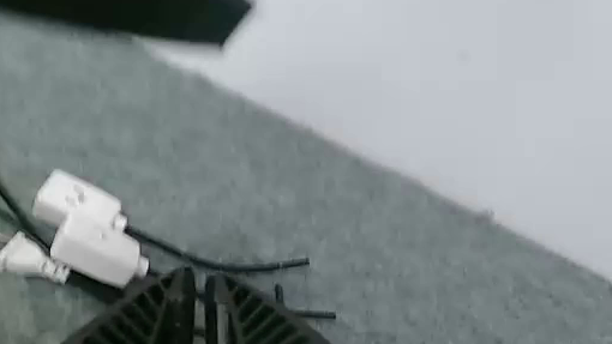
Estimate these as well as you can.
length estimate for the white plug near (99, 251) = 5.7 centimeters
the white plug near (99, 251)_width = 3.0 centimeters
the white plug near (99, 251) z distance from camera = 30.8 centimeters
